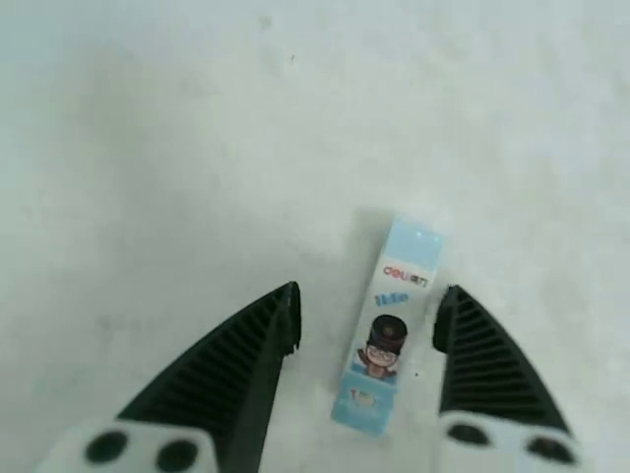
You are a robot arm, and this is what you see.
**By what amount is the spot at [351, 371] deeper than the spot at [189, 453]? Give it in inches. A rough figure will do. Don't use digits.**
Three inches.

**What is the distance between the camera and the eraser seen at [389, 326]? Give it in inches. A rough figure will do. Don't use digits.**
Six inches.

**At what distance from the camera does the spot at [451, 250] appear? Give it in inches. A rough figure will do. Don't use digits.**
Six inches.

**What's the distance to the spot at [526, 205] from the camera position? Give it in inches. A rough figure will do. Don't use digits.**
Six inches.

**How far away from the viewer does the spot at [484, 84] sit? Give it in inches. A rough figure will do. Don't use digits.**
Six inches.

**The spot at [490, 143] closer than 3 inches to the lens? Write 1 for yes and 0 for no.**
0

